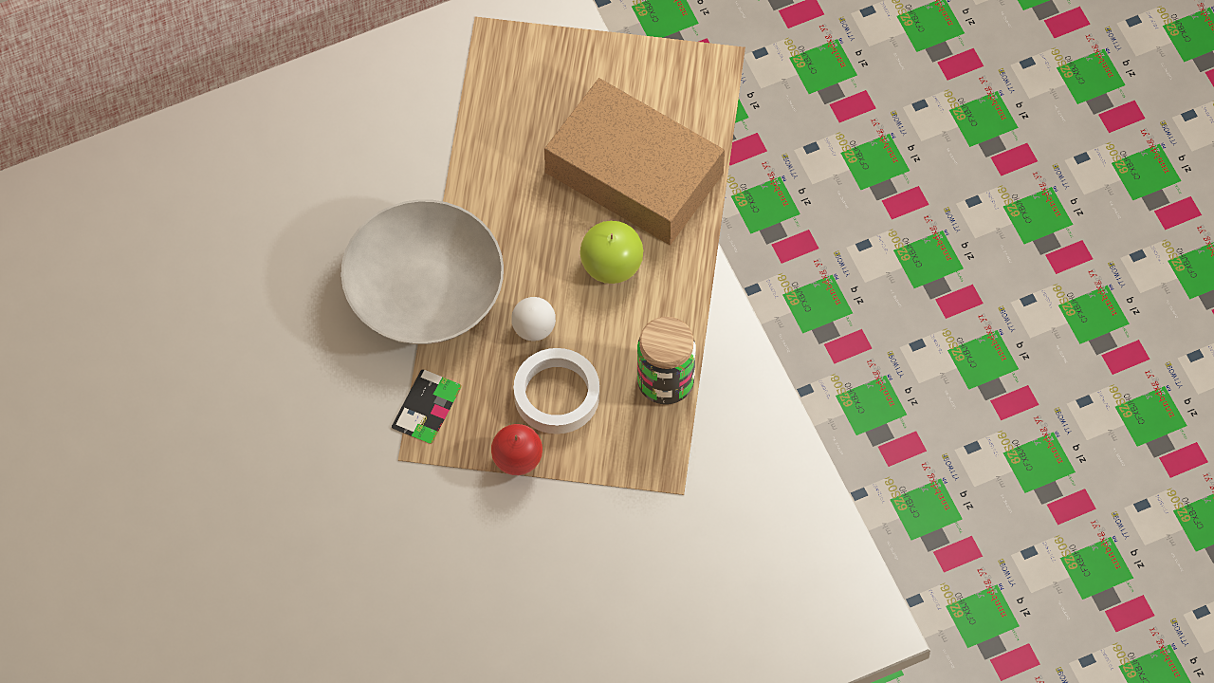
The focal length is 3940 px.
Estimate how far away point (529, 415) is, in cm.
468.6
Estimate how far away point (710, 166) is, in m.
4.795
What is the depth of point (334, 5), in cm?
502.8
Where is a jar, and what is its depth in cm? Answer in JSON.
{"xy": [666, 360], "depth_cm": 462.3}
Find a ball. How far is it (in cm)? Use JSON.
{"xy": [533, 319], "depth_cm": 471.5}
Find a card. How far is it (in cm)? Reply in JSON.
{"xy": [426, 406], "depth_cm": 471.8}
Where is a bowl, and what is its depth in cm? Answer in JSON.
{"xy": [422, 271], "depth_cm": 479.6}
